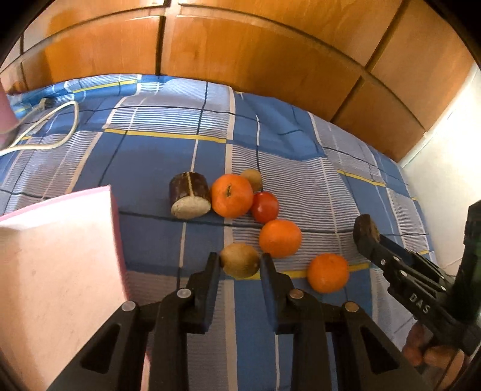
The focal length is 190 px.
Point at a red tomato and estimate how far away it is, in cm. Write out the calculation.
Position in the image: (264, 209)
Edges: (261, 222), (269, 192)
Size in pixels = √((269 - 261)² + (222 - 192)²) = 31 px
Real size ≈ 2.9 cm
Distance = focal length · real size / size in pixels = 190 · 2.9 / 31 = 17.8 cm
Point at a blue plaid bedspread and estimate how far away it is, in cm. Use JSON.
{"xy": [144, 129], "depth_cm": 19.3}
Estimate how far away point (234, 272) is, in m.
0.113
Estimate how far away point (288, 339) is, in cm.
12.5
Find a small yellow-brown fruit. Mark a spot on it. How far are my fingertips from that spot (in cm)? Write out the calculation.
Where the fingertips would meet: at (238, 257), depth ≈ 13.1 cm
Small yellow-brown fruit: at (239, 258), depth ≈ 11.2 cm
Forward = object depth - fingertip depth = 11.2 - 13.1 = -1.9 cm
Right of the fingertips ≈ 0.1 cm
Down from the fingertips ≈ -0.4 cm
Distance = √(forward² + right² + down²) = √((-1.9)² + 0.1² + (-0.4)²) = 1.9 cm
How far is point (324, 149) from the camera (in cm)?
27.4
